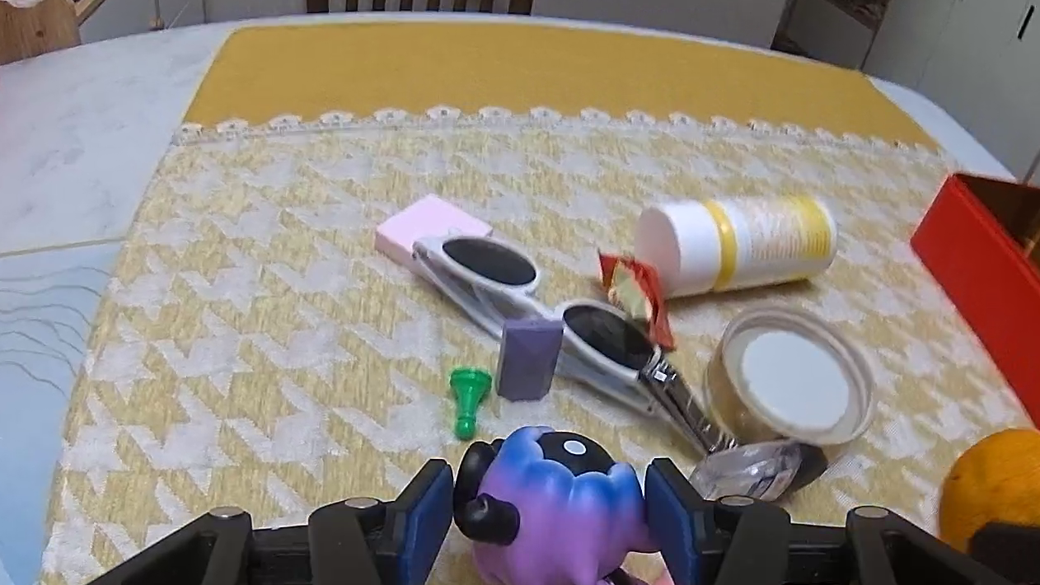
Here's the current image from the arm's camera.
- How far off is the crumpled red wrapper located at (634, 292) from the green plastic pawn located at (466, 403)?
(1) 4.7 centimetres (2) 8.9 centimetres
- (2) 8.9 centimetres
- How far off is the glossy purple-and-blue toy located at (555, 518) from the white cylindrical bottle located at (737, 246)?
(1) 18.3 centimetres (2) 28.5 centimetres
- (1) 18.3 centimetres
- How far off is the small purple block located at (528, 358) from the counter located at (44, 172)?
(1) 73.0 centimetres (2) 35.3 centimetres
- (2) 35.3 centimetres
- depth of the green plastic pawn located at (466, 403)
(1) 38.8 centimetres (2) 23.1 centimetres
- (2) 23.1 centimetres
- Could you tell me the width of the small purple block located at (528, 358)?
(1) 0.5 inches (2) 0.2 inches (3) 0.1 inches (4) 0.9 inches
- (4) 0.9 inches
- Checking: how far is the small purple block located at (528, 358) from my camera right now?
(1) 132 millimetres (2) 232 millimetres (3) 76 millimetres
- (2) 232 millimetres
